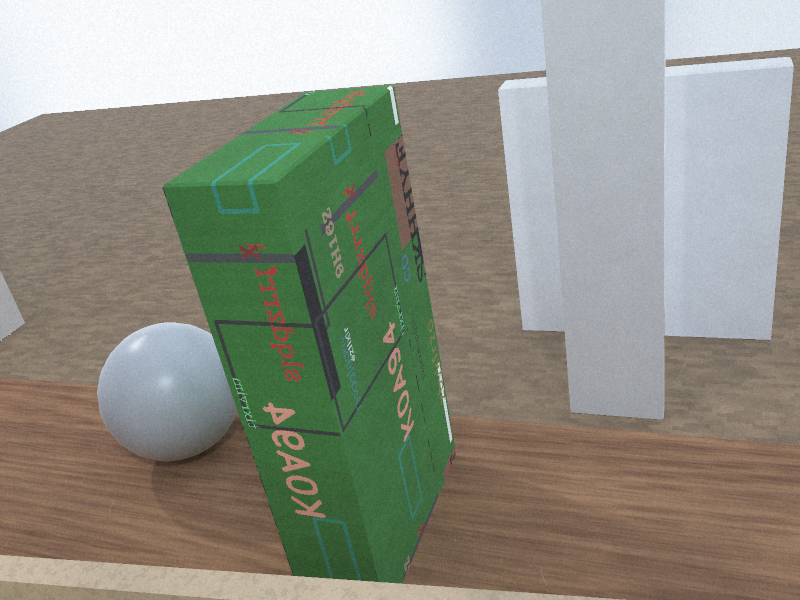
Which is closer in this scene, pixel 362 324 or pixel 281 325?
pixel 281 325

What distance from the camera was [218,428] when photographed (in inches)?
13.90

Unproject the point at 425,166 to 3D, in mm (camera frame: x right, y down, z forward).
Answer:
(112, -585, 3295)

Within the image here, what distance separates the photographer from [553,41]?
128.9cm

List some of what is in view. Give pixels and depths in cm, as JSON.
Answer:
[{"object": "ball", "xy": [166, 392], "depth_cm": 33.4}]

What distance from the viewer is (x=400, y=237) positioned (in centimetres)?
27.1

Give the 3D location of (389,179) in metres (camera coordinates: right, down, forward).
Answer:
(-0.004, -0.042, 0.260)

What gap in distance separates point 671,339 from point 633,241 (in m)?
0.537

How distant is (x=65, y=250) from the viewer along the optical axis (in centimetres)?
312.7

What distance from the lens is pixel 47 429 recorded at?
1.364 ft

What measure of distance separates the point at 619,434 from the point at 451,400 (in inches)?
57.88

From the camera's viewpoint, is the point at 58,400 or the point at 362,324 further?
the point at 58,400

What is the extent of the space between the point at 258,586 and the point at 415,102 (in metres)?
4.260

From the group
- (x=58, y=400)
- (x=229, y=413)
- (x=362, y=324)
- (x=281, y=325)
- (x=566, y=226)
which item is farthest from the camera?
(x=566, y=226)

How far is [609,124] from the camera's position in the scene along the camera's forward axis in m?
1.328

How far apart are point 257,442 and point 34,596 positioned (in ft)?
0.249

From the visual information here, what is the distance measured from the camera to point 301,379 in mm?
224

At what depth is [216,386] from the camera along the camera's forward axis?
34.7cm
